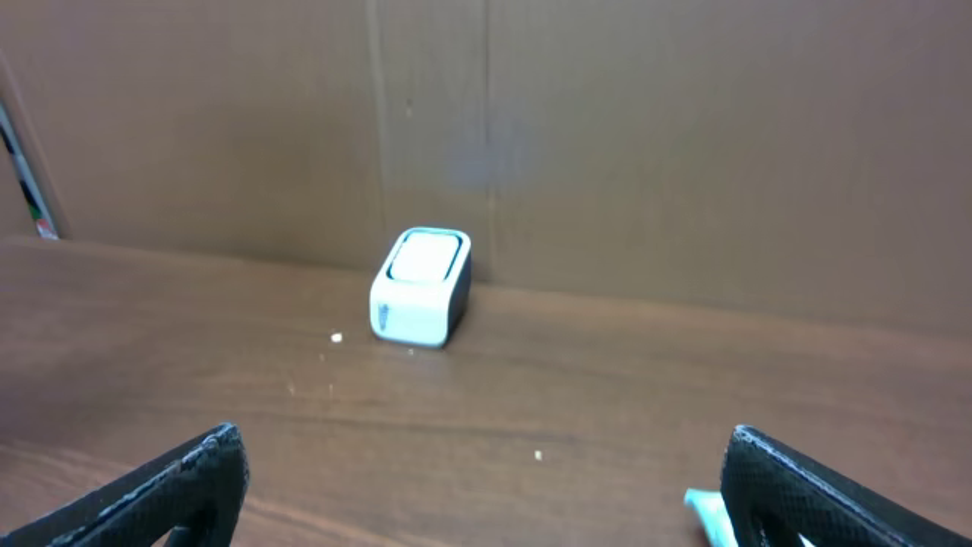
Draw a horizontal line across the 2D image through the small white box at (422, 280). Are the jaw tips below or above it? below
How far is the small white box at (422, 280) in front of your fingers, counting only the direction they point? 0.403 metres
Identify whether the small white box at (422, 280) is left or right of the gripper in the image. left
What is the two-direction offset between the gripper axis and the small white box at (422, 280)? left: 0.065 metres / down: 0.156 metres
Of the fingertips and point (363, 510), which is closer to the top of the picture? the fingertips
